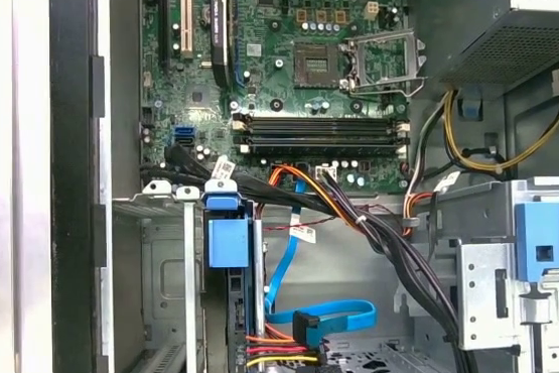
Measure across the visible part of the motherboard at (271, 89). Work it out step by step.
Physical size ≈ 24.3 cm
Edges: (142, 89), (410, 89)
Apparent size = 410 - 142 = 268 px
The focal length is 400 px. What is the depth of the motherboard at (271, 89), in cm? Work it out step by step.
Distance = focal length × physical size / apparent size = 400 × 24.3 / 268 = 36.3 cm
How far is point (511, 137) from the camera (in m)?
0.395
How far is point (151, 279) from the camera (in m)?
0.364
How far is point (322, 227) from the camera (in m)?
0.389
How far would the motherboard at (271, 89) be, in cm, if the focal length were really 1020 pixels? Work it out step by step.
Distance = focal length × physical size / apparent size = 1020 × 24.3 / 268 = 92.5 cm
